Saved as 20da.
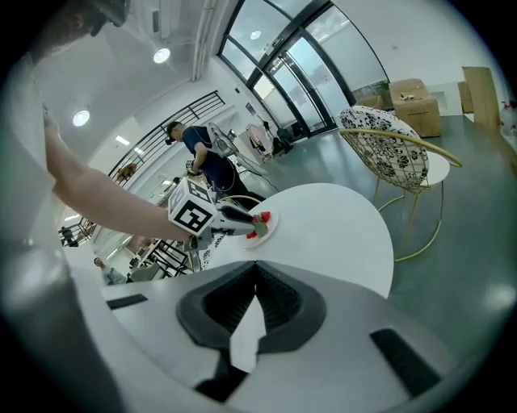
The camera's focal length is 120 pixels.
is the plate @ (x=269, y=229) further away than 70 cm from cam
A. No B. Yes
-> A
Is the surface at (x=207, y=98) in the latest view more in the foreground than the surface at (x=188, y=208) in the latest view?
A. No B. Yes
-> A
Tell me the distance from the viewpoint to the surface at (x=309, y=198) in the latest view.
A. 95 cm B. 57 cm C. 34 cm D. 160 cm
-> C
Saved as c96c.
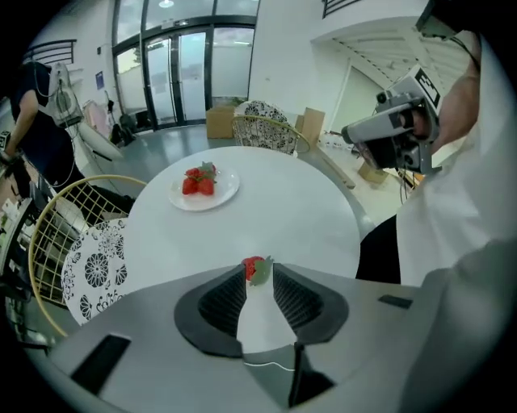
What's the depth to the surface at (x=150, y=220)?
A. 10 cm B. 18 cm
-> B
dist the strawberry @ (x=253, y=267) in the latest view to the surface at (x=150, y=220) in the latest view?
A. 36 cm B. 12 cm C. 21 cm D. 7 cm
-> C
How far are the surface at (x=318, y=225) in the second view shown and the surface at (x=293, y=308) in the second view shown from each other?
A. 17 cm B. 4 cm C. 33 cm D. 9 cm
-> A
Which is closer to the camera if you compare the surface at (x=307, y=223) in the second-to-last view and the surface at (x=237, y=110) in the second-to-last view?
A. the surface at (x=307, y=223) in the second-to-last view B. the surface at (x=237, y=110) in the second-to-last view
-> A
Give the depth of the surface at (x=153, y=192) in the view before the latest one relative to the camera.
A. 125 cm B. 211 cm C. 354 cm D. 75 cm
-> C
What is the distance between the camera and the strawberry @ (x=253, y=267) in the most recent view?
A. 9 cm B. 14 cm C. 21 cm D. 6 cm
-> B
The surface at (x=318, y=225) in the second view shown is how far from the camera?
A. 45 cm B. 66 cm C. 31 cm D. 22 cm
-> D
